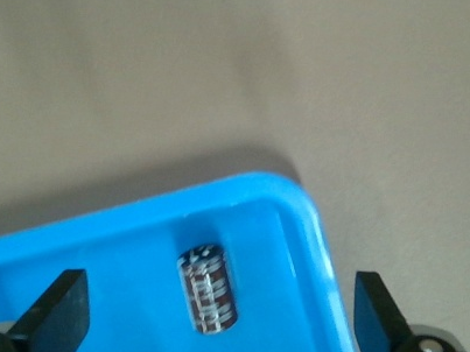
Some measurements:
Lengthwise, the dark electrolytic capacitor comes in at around 52 mm.
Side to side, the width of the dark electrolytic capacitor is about 26 mm.
